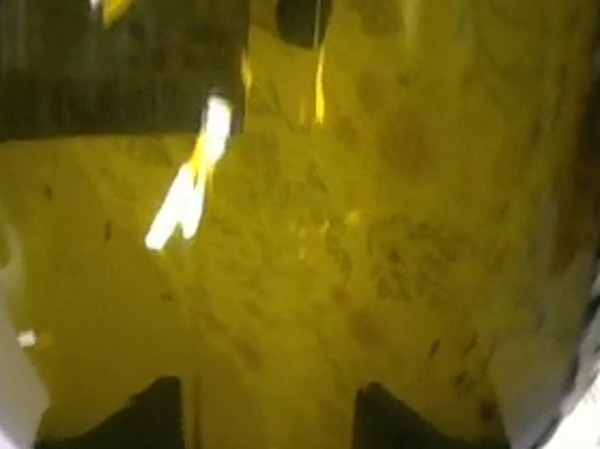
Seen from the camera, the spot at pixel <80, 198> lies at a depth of 3.0 inches.
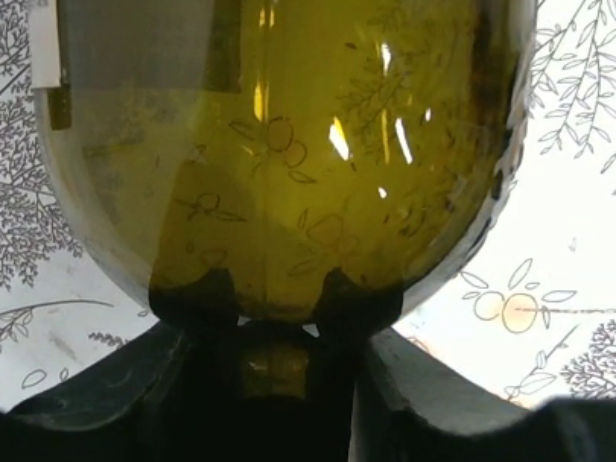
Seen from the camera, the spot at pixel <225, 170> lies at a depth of 3.0 inches.
